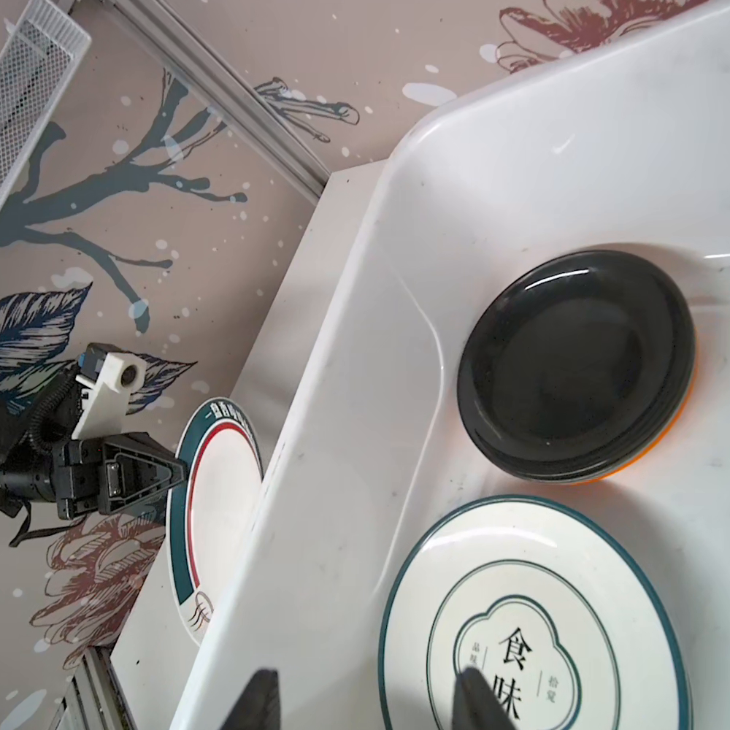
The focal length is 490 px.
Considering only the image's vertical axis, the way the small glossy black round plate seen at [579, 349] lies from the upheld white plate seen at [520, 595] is up.
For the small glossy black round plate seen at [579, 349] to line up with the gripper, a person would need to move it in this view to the left.
